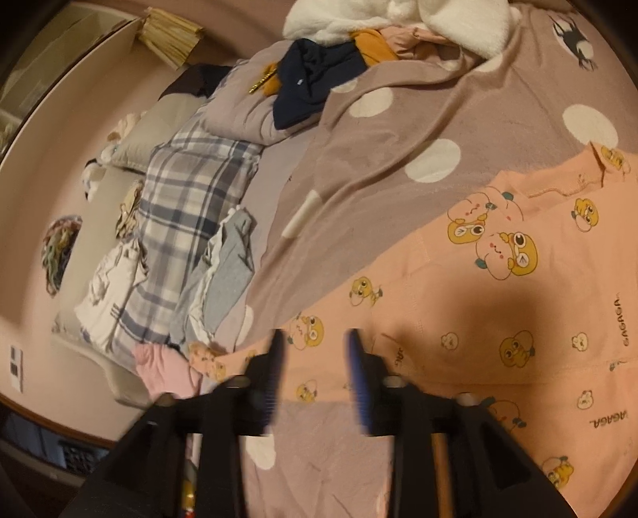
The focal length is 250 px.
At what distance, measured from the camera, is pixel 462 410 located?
0.062 meters

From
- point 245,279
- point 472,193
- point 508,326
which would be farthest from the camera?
point 245,279

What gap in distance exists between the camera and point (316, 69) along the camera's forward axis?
34.0 centimetres

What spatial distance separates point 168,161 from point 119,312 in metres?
0.417

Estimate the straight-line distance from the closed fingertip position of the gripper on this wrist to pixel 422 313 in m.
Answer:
0.090

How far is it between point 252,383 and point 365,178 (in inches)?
9.66

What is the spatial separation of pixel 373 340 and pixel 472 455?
14.7 centimetres

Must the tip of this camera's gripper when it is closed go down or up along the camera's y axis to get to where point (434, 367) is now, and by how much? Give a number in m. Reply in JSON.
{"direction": "down", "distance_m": 0.029}

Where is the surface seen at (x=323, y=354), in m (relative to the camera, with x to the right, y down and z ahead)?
(0.005, 0.075, 0.224)

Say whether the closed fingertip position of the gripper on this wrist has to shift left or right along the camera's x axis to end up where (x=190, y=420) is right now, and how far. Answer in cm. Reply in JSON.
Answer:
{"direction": "left", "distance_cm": 4.4}

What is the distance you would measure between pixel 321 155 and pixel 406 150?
11.9cm

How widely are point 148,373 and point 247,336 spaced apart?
0.350 meters

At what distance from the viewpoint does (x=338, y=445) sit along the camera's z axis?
0.175 metres

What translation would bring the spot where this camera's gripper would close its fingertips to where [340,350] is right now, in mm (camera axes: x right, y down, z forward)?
(19, 31, 83)

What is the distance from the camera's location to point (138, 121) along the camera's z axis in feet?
2.289

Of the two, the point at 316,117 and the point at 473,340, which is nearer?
the point at 473,340

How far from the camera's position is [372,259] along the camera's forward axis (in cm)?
23.0

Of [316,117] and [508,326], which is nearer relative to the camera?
[508,326]

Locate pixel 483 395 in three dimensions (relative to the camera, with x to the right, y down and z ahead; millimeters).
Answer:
(107, 78, 118)

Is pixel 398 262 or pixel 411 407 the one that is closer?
pixel 411 407

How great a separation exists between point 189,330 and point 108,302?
0.879 feet

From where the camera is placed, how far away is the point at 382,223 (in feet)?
0.777

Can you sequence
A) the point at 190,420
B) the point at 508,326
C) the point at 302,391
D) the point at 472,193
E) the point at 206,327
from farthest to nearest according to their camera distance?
the point at 206,327, the point at 302,391, the point at 472,193, the point at 508,326, the point at 190,420

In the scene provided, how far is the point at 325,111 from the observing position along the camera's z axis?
0.357 meters

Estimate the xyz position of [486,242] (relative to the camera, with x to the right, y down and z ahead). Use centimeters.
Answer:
(12.7, -2.4, 15.4)

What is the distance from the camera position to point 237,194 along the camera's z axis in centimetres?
55.6

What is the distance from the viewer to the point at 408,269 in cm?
19.6
